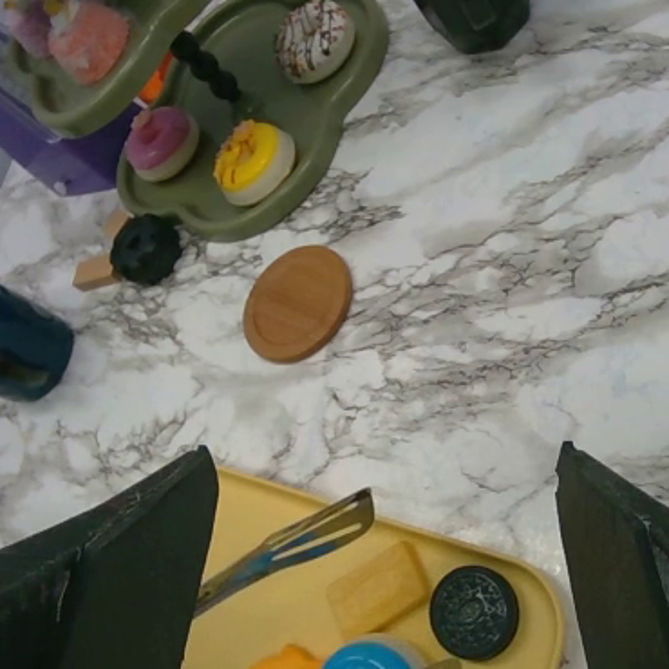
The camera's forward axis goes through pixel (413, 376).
Question: Taking the camera as the origin, where is the doughnut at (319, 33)? Express it as x, y, z in cm along x right, y down, z forward.
Answer: (-7.5, -27.2, 56.0)

